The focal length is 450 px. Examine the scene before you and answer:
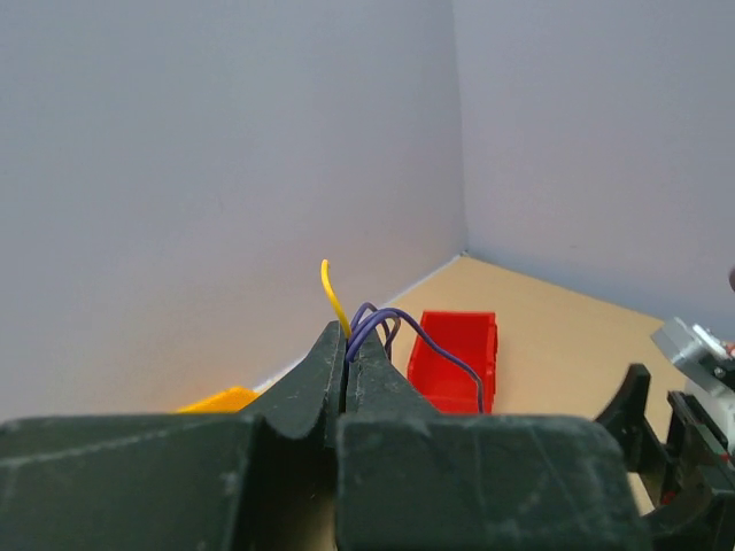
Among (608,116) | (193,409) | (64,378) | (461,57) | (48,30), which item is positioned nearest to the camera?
(48,30)

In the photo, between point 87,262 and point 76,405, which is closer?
point 87,262

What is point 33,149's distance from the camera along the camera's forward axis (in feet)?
1.585

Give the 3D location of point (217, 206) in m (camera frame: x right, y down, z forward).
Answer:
(-0.219, -0.109, 0.640)

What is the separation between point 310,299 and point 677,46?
666 mm

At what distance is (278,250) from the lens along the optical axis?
0.732m

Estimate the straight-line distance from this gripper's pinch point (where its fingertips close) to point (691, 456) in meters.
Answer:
0.278

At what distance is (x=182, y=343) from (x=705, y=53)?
0.833 metres

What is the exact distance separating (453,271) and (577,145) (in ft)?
1.182

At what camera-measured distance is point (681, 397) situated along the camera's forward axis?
1.058ft

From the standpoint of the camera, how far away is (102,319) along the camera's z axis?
583 millimetres

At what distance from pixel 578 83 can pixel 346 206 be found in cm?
43.2

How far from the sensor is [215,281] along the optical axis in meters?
0.674

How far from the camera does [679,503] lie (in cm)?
26.8

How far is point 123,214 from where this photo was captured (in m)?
0.561

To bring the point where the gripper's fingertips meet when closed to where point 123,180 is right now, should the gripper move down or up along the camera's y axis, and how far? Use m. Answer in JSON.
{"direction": "up", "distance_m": 0.141}

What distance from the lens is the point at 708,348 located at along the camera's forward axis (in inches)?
10.74

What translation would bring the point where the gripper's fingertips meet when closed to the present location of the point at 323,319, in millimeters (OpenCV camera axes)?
(-83, 54, 693)

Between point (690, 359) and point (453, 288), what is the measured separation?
2.213 feet

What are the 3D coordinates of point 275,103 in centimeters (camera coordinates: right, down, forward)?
(-13.9, -25.9, 65.0)

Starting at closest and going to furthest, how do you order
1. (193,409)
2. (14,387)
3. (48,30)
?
(48,30) → (14,387) → (193,409)

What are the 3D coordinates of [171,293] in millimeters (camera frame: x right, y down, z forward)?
(-282, 16, 635)

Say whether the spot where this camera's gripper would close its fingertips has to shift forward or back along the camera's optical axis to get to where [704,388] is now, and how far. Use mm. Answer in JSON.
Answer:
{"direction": "forward", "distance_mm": 132}

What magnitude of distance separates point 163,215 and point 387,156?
40.7 centimetres

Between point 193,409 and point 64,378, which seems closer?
point 64,378

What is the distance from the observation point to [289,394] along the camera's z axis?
0.283 feet

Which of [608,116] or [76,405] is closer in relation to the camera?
[76,405]
